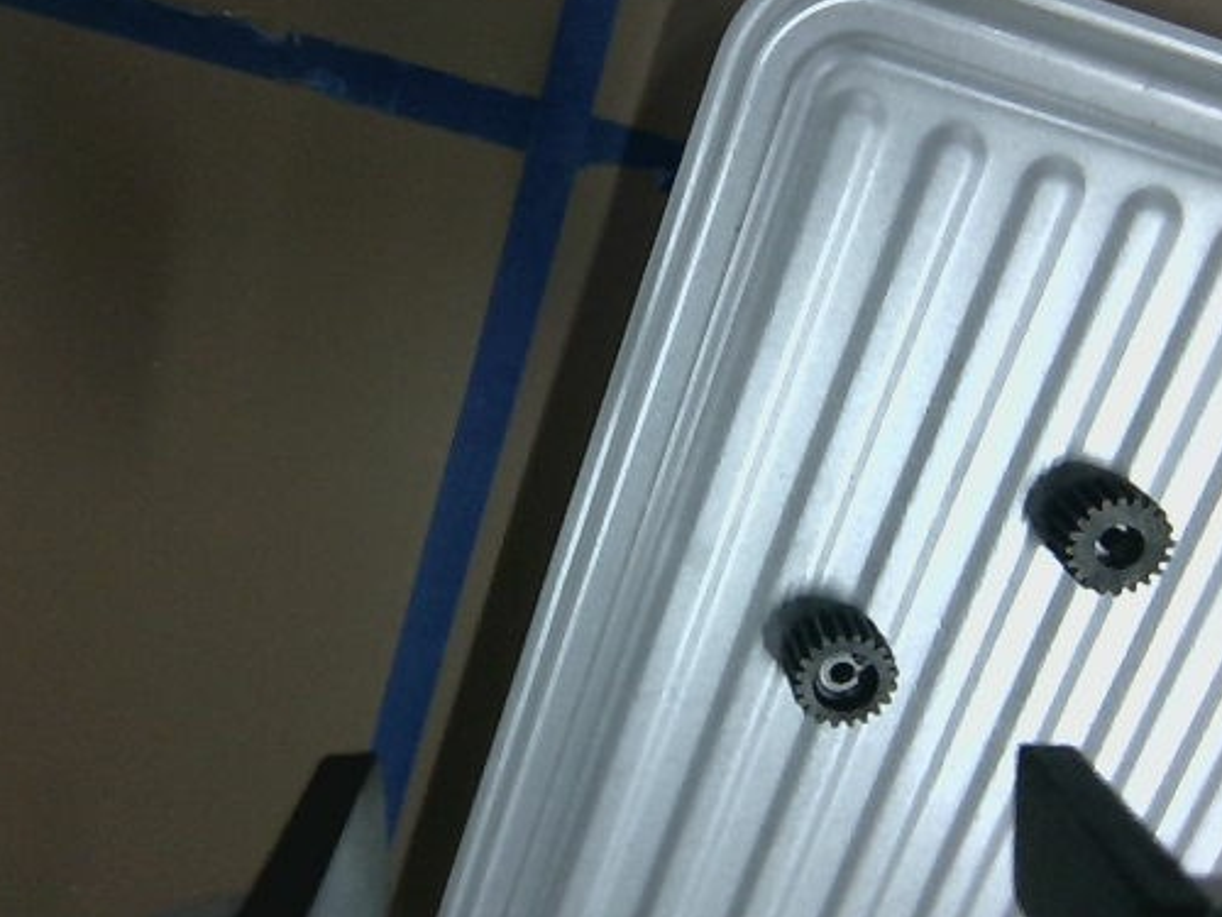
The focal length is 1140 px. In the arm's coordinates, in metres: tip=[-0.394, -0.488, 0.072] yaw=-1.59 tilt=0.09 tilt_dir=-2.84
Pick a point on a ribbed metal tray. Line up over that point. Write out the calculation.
Ribbed metal tray: pixel (998, 226)
Spot straight below the gripper: (656, 583)
Error right in the image ~ 0.067 m
Error up in the image ~ 0.071 m
Image right, in the arm's axes = (cos(yaw), sin(yaw)) = (cos(-1.59), sin(-1.59)) = (-0.019, -1.000)
Image up, in the arm's axes = (-sin(yaw), cos(yaw)) = (1.000, -0.019)
Move = error right * image right + error up * image up = 0.067 * (-0.019, -1.000) + 0.071 * (1.000, -0.019) = (0.070, -0.068) m
New position = tip + move = (-0.394, -0.488) + (0.070, -0.068) = (-0.324, -0.556) m
Length of the move = sqrt(0.070**2 + (-0.068)**2) = 0.098 m
Lined up already (within 0.02 m)? 0.098 >= 0.02, so no
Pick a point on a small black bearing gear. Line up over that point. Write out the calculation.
Small black bearing gear: pixel (1105, 531)
Spot straight below the gripper: (656, 583)
Error right in the image ~ 0.090 m
Error up in the image ~ 0.011 m
Image right, in the arm's axes = (cos(yaw), sin(yaw)) = (cos(-1.59), sin(-1.59)) = (-0.019, -1.000)
Image up, in the arm's axes = (-sin(yaw), cos(yaw)) = (1.000, -0.019)
Move = error right * image right + error up * image up = 0.090 * (-0.019, -1.000) + 0.011 * (1.000, -0.019) = (0.009, -0.090) m
New position = tip + move = (-0.394, -0.488) + (0.009, -0.090) = (-0.385, -0.578) m
Length of the move = sqrt(0.009**2 + (-0.090)**2) = 0.090 m
Lined up already (within 0.02 m)? 0.090 >= 0.02, so no
